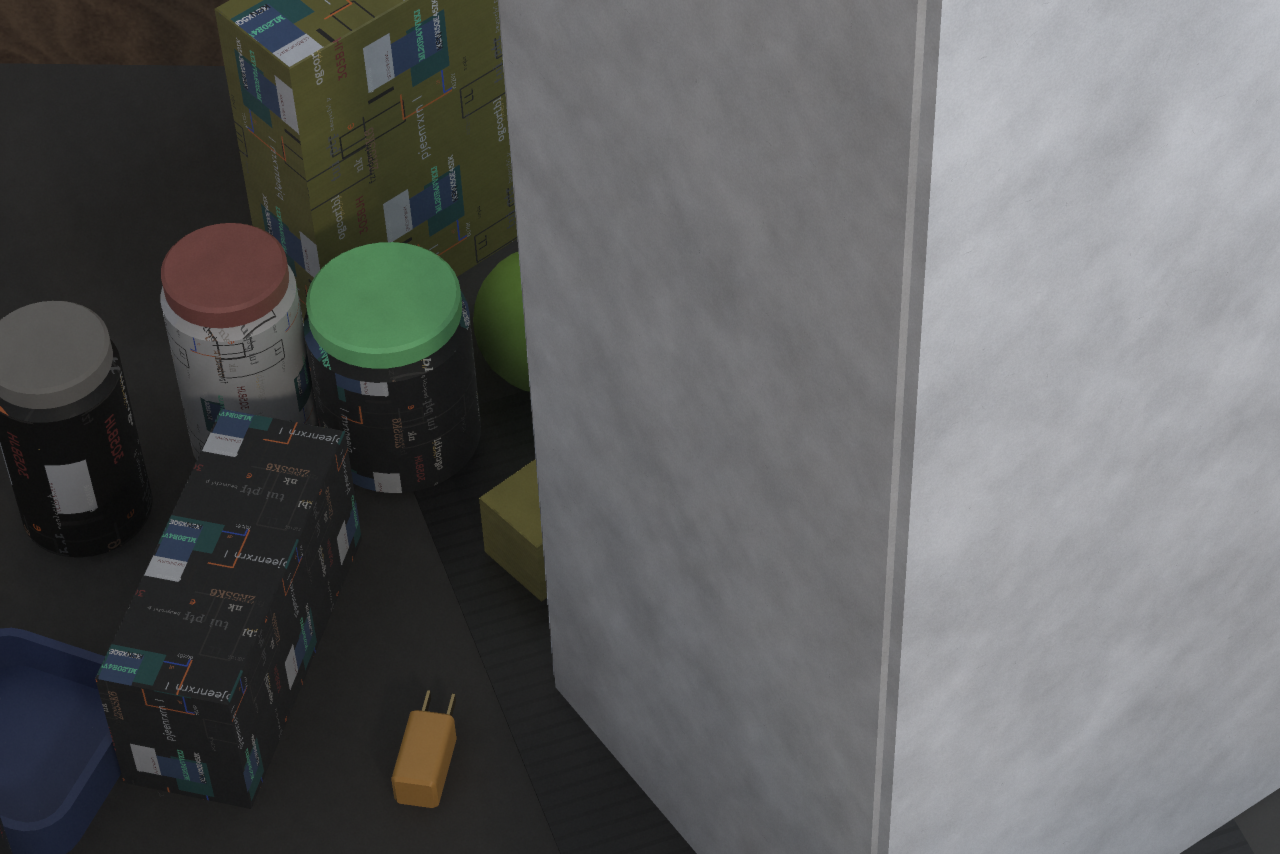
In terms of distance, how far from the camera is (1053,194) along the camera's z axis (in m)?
1.00

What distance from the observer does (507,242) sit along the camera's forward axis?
1719 mm

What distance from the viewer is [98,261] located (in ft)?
5.65

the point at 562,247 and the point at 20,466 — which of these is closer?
the point at 562,247

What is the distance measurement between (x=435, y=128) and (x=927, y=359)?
64.5 centimetres

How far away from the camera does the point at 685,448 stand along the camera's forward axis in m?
1.22

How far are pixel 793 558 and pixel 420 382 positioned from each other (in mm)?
400

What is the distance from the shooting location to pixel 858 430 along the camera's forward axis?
1074 millimetres

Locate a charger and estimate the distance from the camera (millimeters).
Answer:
[424, 756], 1459 millimeters

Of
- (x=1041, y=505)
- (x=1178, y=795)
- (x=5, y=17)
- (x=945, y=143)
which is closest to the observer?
(x=945, y=143)

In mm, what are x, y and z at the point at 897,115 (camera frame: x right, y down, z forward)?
(81, -98, 944)

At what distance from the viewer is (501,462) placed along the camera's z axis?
1.61 meters

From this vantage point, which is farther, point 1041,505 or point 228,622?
point 228,622

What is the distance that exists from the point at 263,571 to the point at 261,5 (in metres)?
0.30

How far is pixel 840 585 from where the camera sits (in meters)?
1.15

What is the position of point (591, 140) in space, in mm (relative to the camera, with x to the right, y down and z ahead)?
(-19, -111, 1157)

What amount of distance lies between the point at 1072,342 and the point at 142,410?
0.72 meters

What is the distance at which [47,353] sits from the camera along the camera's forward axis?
1492mm
